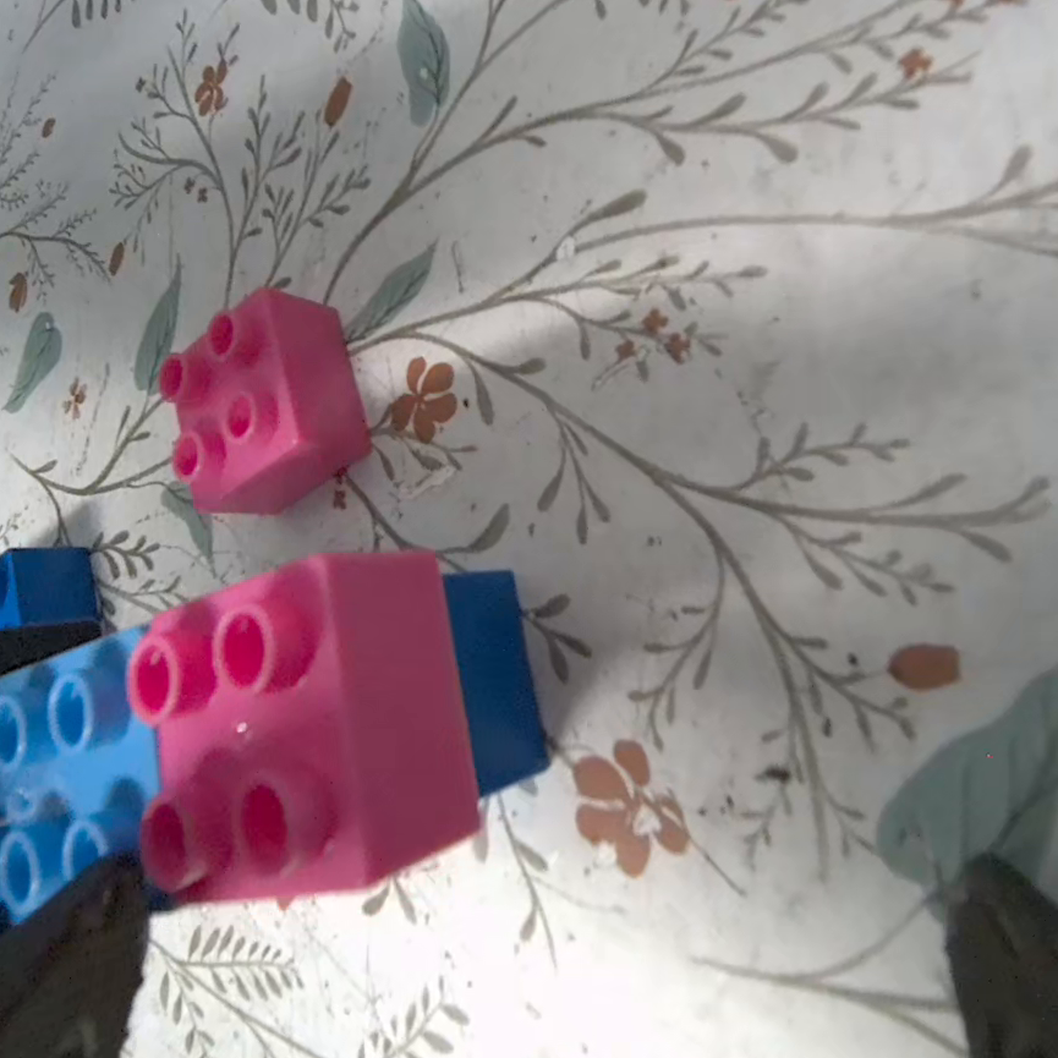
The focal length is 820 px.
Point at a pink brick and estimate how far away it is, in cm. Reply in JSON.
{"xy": [294, 681], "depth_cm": 8.7}
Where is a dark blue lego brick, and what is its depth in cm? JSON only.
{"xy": [482, 595], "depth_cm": 13.1}
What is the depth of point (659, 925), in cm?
12.3
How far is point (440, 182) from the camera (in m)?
0.161
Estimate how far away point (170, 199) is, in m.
0.209
